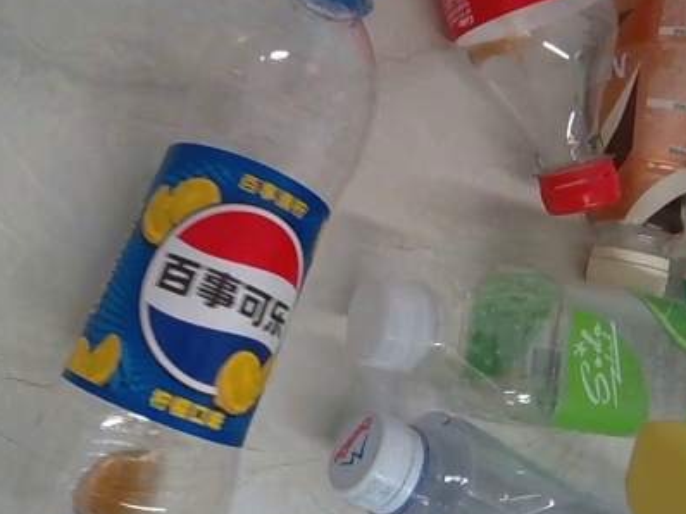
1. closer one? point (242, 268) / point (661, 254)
point (242, 268)
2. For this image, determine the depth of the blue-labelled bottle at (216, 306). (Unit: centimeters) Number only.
18.6
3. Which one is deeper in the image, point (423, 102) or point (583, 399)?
point (423, 102)
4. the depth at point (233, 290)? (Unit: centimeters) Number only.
18.8
